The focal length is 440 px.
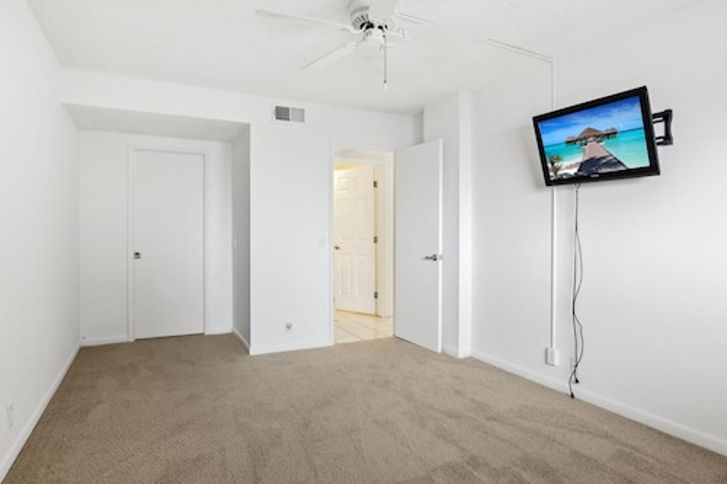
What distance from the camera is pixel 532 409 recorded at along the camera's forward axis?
2.95 metres

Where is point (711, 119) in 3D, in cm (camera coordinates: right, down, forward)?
(192, -67, 235)

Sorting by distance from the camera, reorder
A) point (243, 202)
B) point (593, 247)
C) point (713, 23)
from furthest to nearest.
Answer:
1. point (243, 202)
2. point (593, 247)
3. point (713, 23)

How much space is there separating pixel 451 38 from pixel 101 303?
429 centimetres

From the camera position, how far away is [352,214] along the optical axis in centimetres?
641

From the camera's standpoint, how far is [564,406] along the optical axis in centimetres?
299

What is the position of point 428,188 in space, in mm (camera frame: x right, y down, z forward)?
(646, -534, 4347)

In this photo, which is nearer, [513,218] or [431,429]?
[431,429]

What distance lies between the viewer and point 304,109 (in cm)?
440

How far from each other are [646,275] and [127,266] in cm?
477

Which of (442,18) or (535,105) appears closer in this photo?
(442,18)

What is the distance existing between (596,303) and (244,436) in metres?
2.43

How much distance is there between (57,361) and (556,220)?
3937 millimetres

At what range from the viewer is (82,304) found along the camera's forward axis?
4.68 metres

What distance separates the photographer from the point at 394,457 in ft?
7.78

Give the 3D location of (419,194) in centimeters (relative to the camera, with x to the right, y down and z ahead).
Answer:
(57, -49, 446)

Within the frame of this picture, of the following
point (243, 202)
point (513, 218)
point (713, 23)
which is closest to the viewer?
point (713, 23)

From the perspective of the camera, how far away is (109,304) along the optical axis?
4786 millimetres

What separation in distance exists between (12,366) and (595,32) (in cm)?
388

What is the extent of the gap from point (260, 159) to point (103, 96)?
1332mm

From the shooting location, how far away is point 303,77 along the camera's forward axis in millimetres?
3684

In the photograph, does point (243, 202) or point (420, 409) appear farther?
point (243, 202)

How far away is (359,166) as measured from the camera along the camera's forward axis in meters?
6.27
